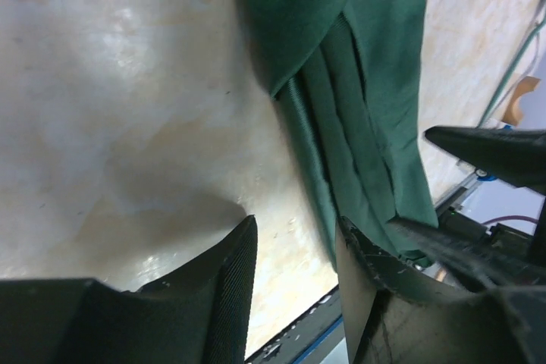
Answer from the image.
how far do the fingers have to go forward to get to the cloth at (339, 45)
~43 millimetres
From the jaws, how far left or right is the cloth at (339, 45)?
17 millimetres right
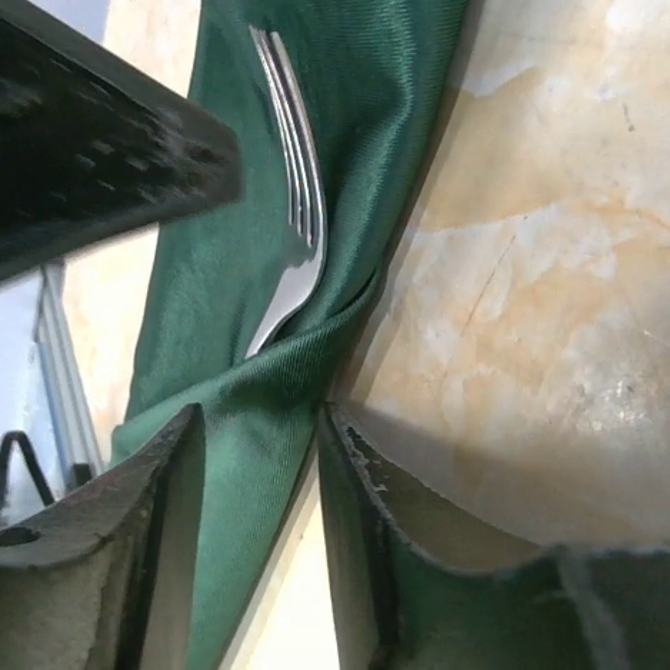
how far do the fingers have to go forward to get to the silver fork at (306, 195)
~34 millimetres
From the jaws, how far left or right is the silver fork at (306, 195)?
10 millimetres right
